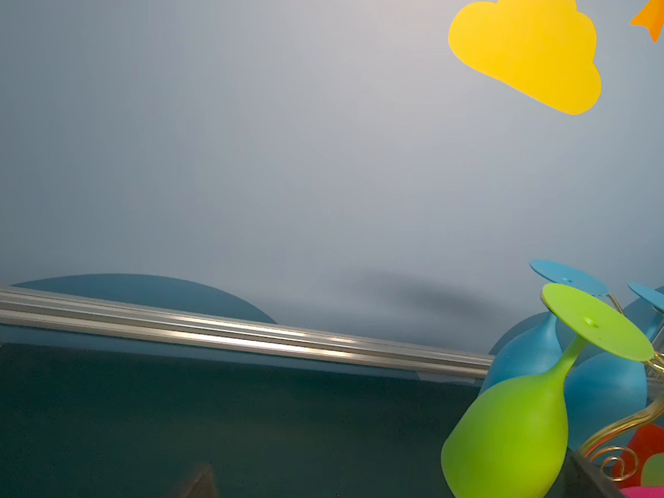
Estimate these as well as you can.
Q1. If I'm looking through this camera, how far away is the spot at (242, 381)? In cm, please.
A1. Approximately 55.5 cm.

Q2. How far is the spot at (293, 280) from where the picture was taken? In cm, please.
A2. I'd estimate 56.7 cm.

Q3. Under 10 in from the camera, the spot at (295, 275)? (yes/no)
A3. No.

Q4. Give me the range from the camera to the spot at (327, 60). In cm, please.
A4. Around 44.1 cm.

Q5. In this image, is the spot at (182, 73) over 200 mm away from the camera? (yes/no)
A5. Yes.

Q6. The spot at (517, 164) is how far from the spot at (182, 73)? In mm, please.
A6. Looks like 437 mm.

